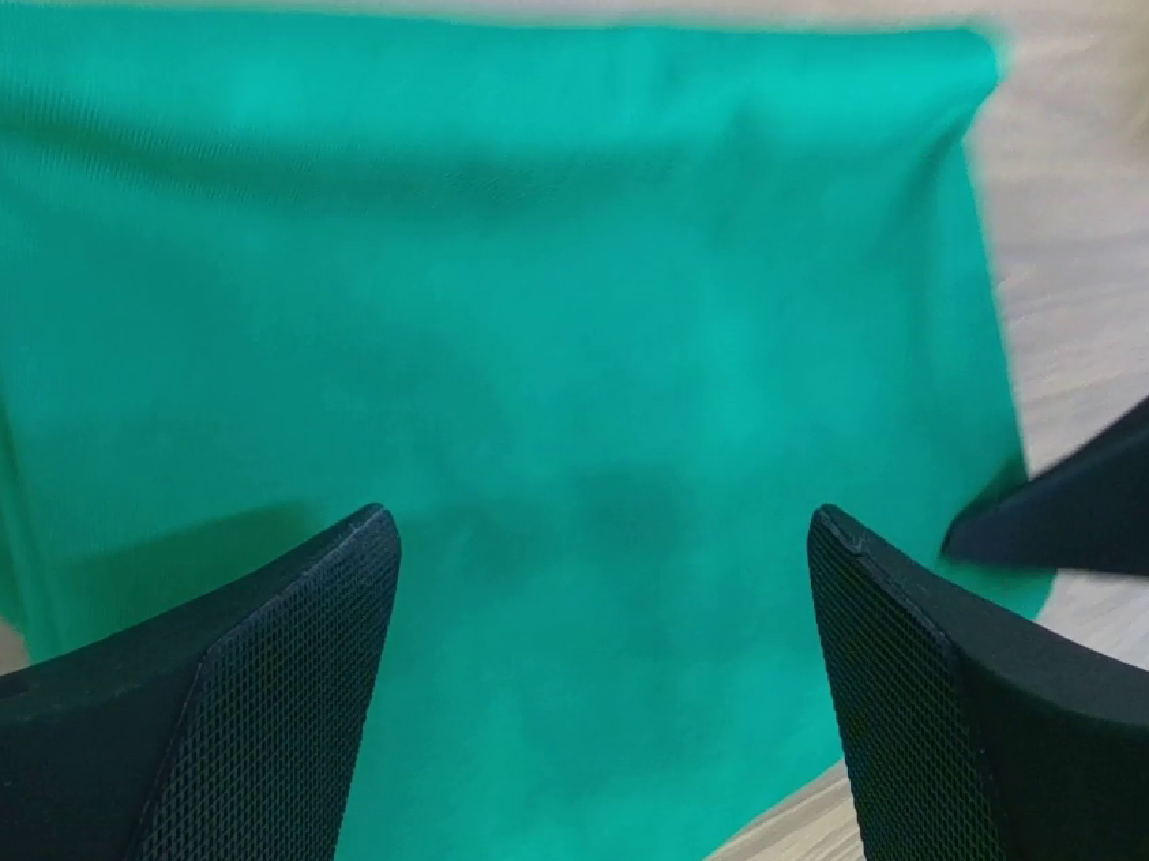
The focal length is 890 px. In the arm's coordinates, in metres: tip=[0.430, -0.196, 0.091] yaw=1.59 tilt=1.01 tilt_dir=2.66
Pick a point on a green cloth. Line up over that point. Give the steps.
Green cloth: pixel (530, 279)
Spot straight below the gripper: (466, 495)
Offset right in the picture ≈ 0.015 m
Offset up in the picture ≈ 0.046 m
Picture right, in the arm's axes = (cos(yaw), sin(yaw)) = (cos(1.59), sin(1.59)) = (-0.019, 1.000)
Picture up, in the arm's axes = (-sin(yaw), cos(yaw)) = (-1.000, -0.019)
Move = offset right · picture right + offset up · picture up = 0.015 · (-0.019, 1.000) + 0.046 · (-1.000, -0.019) = (-0.046, 0.014) m
Target = tip + move = (0.430, -0.196) + (-0.046, 0.014) = (0.384, -0.182) m
Length of the move = √((-0.046)² + 0.014²) = 0.048 m
Lined up before the move (within 0.02 m)? 0.048 ≥ 0.02, so no
